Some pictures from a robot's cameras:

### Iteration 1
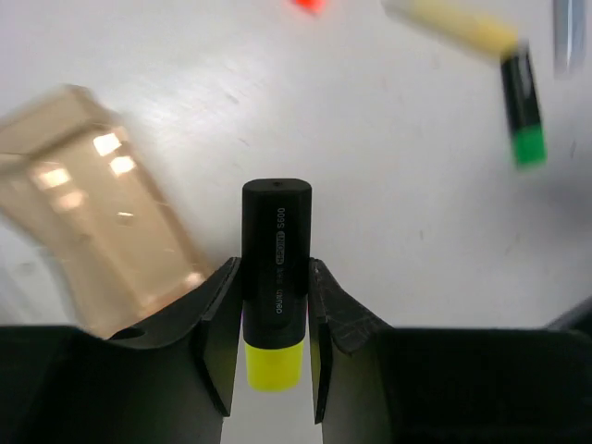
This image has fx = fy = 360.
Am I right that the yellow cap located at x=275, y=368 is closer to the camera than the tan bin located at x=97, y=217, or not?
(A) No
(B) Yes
B
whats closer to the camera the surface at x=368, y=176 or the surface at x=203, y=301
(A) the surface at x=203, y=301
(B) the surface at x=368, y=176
A
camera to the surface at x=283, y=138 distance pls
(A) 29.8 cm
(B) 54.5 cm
A

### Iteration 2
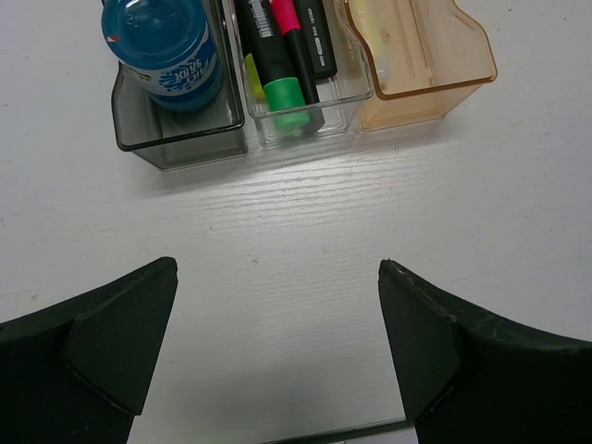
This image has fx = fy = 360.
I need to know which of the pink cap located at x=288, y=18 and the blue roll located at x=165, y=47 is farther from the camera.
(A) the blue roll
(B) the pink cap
B
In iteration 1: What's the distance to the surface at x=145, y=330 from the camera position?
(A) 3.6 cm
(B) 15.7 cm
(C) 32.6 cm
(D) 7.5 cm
D
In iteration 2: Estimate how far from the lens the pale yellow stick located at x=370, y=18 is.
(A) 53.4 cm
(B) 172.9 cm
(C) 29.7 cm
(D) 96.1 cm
C
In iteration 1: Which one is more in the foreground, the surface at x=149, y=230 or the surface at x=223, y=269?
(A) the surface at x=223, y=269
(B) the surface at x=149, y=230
A
